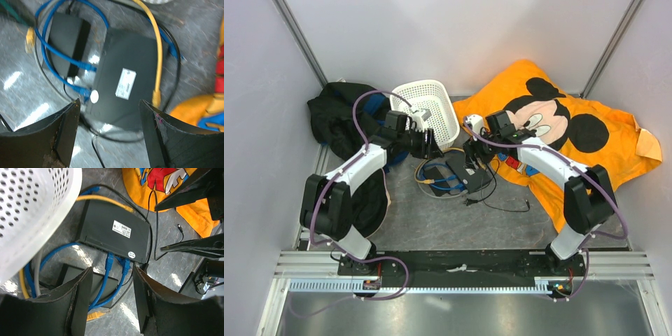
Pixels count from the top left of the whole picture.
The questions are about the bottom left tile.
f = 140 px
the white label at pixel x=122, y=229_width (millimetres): 21
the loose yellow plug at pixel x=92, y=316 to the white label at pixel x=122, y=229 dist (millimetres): 172
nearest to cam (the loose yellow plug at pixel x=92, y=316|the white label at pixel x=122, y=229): loose yellow plug
